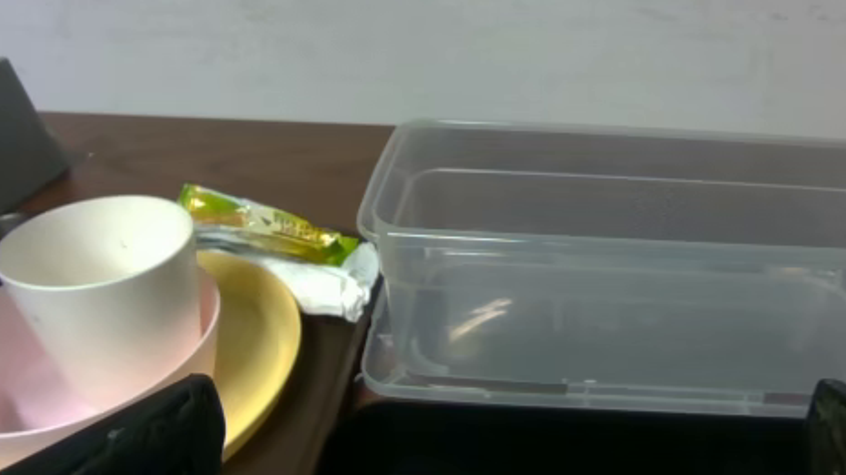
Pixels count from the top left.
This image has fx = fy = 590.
Would the white cup mostly fit inside a crop of the image's left half?

Yes

With x growing to the right, is centre_x minus the pink bowl at pixel 8,408's x greater than zero?

Yes

